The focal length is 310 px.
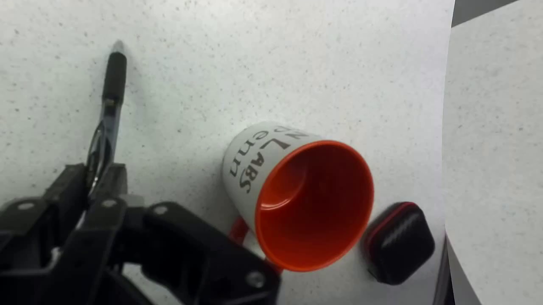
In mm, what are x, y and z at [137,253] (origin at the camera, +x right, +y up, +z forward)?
(-53, -40, 123)

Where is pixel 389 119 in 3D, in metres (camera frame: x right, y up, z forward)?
(0.097, 0.029, 0.259)

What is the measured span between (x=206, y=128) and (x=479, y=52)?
0.754 feet

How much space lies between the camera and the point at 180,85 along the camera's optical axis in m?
0.25

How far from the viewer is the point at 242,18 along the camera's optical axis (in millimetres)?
240

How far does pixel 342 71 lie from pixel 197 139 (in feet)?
0.42

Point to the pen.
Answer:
(115, 80)

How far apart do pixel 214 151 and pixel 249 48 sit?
0.09 m

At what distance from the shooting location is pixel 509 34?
0.824 feet

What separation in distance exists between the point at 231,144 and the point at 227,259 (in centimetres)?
16.0

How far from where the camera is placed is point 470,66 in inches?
10.01

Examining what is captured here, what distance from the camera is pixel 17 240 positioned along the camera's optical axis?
97 millimetres

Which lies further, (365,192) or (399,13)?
(399,13)

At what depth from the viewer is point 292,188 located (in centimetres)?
25.2

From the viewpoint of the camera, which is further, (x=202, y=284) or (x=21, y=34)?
(x=21, y=34)

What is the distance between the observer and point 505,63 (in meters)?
0.26

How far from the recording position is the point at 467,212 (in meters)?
0.28

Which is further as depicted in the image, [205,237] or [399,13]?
[399,13]
